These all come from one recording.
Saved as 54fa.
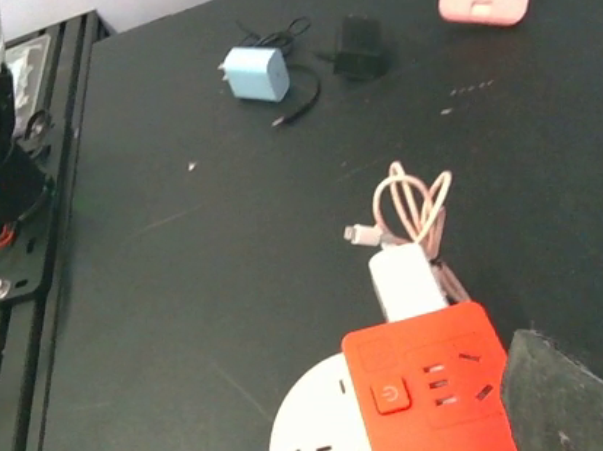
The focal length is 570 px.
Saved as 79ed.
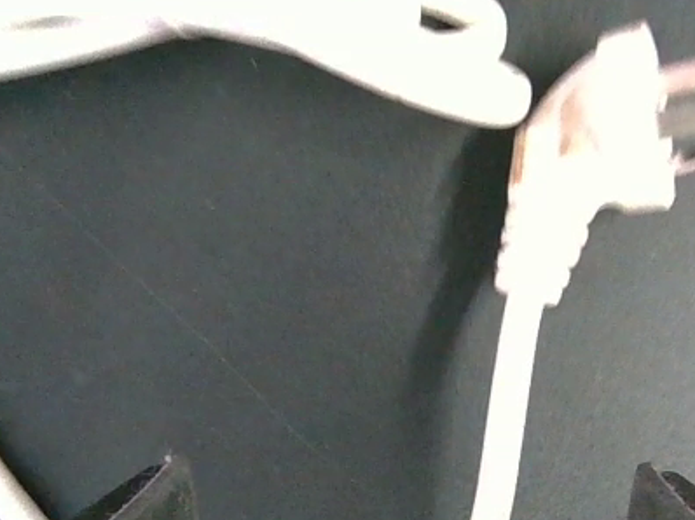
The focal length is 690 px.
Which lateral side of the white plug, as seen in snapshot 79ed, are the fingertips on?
left
